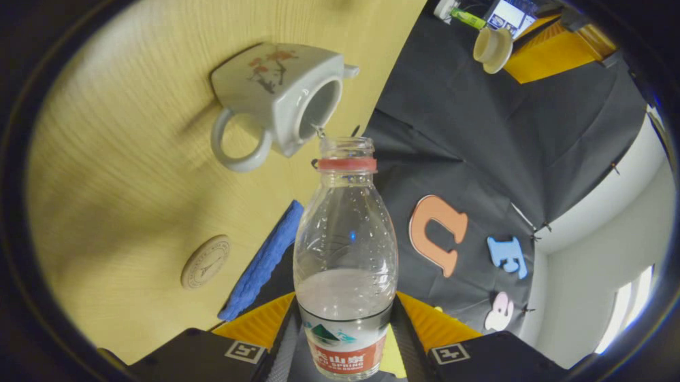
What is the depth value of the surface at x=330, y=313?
101 mm
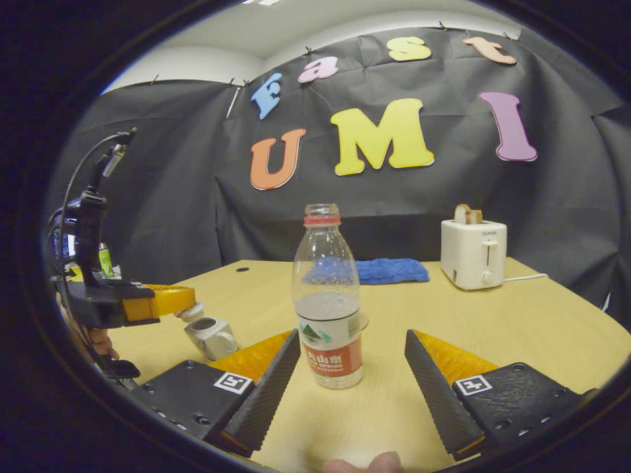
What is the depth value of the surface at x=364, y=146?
674 mm
